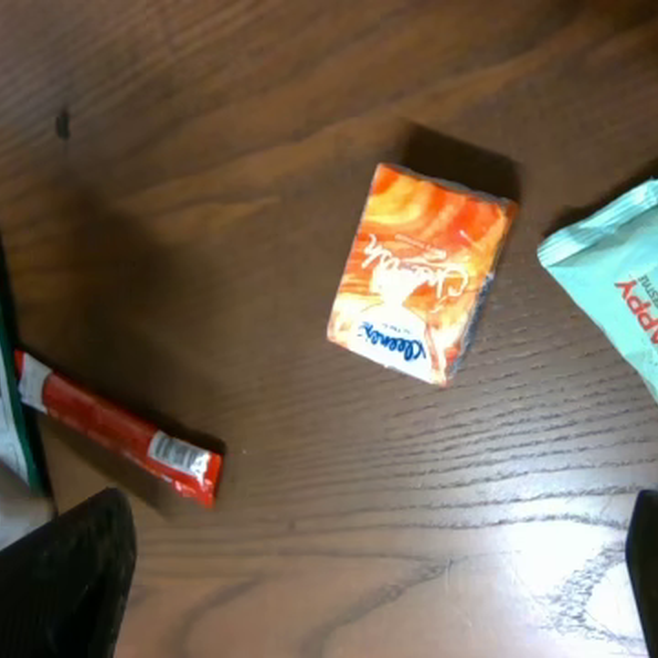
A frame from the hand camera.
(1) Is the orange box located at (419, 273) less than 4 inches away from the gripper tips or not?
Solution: No.
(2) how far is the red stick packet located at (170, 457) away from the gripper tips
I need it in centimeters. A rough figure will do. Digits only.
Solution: 24
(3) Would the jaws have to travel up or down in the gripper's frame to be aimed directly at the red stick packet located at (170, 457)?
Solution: down
